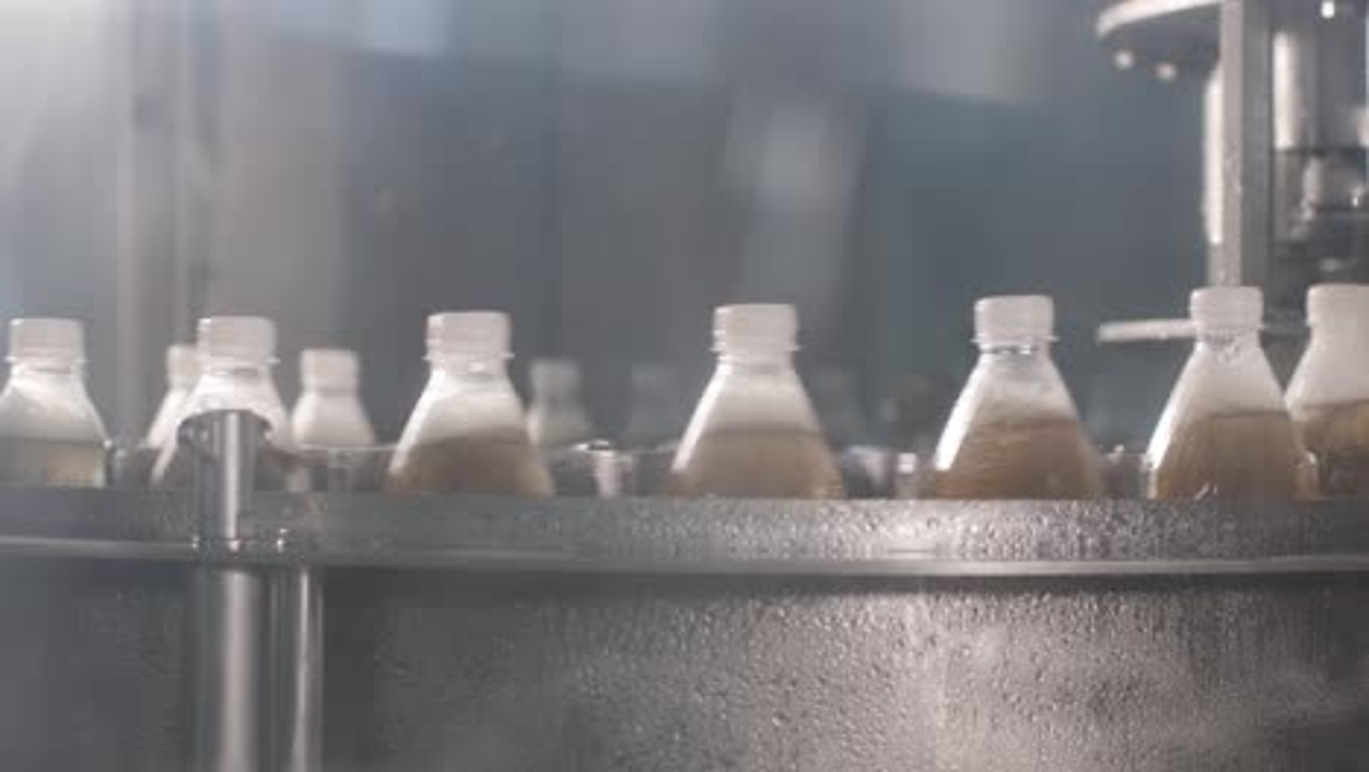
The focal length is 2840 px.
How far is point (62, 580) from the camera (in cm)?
102.1
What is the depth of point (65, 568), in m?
1.02
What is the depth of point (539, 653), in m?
0.98
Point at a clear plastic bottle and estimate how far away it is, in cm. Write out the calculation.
Position in the image: (1227, 413)
Endpoints: (1227, 288), (1230, 498)
Span in pixels = √((1230 − 1227)² + (498 − 288)²) = 210 px
Physical span ≈ 7.9 cm
Depth = focal length × physical span ÷ span in pixels = 2840 × 7.9 ÷ 210 = 106.8 cm
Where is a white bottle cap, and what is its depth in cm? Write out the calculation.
Position in the image: (469, 334)
Endpoints: (428, 334), (507, 331)
Span in pixels = √((507 − 428)² + (334 − 331)²) = 79 px
Physical span ≈ 3.0 cm
Depth = focal length × physical span ÷ span in pixels = 2840 × 3.0 ÷ 79 = 107.8 cm
